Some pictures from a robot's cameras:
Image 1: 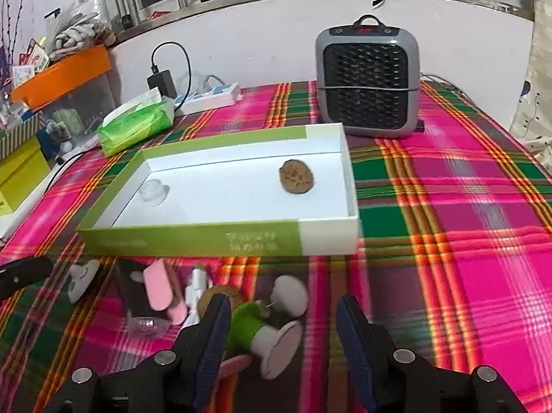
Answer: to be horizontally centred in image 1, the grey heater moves left.
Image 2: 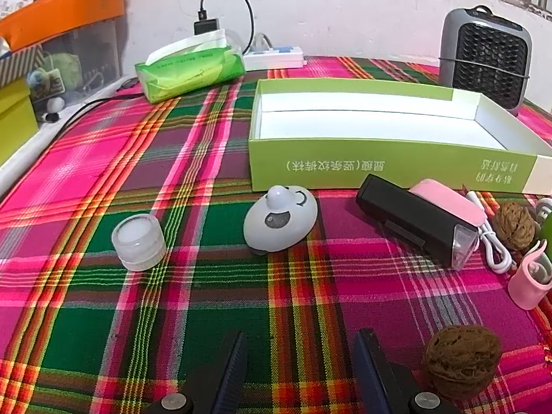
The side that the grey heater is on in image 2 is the right.
